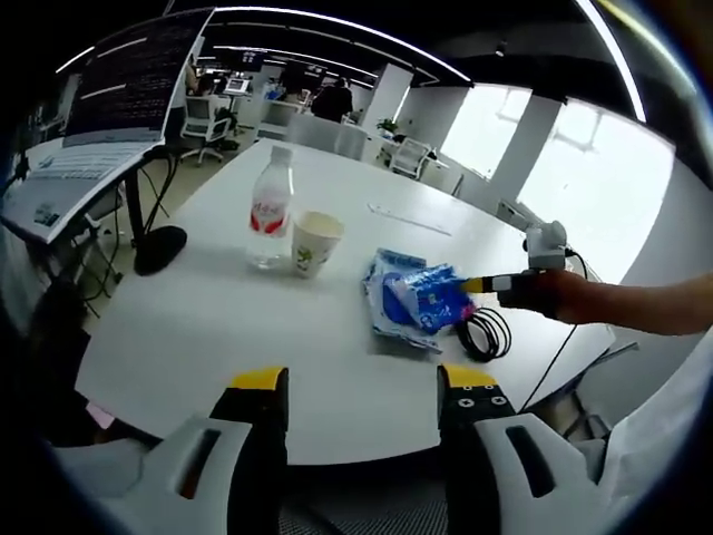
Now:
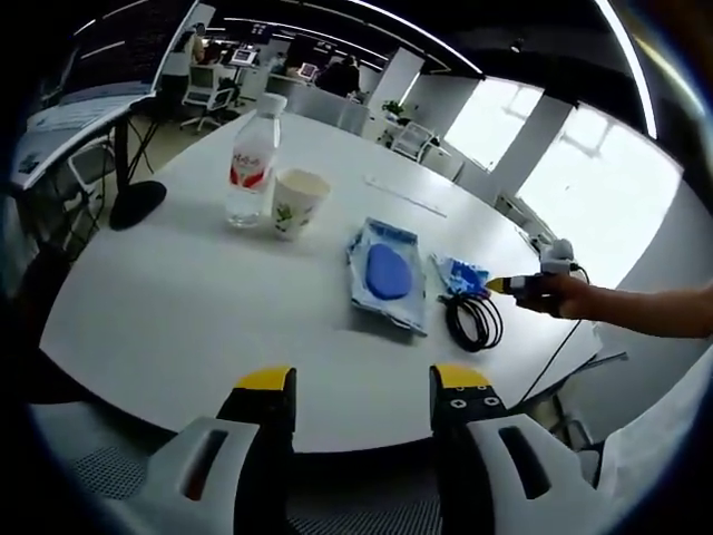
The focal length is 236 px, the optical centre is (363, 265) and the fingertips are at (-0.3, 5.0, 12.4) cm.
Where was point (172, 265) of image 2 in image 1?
[204, 308]
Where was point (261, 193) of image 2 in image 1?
[281, 237]
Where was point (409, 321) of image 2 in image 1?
[425, 340]
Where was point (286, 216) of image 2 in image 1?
[307, 257]
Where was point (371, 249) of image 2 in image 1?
[385, 277]
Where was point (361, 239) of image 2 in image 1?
[375, 269]
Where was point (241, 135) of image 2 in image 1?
[259, 185]
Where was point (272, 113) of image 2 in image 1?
[286, 162]
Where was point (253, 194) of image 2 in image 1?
[274, 238]
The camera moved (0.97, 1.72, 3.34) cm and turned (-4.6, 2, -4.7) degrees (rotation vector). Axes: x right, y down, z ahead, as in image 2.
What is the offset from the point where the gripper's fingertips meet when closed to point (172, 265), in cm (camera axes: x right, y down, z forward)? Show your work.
Match in image 1: (204, 308)
Lens distortion: too large to triangulate
Depth ≈ 19.6 cm
Right of the camera ≈ -21.1 cm
Down from the camera ≈ 0.0 cm
Offset = (right, down, depth) − fingertips = (-21.1, 0.0, 19.6) − (-0.3, 5.0, 12.4) = (-20.8, -5.0, 7.2) cm
Between the fingers? no
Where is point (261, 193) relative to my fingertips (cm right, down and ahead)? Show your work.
Match in image 1: (281, 237)
Lens distortion: too large to triangulate
Depth ≈ 25.9 cm
Right of the camera ≈ -12.5 cm
Down from the camera ≈ -8.8 cm
Offset = (right, down, depth) − fingertips = (-12.5, -8.8, 25.9) − (-0.3, 5.0, 12.4) = (-12.2, -13.8, 13.5) cm
Between the fingers? no
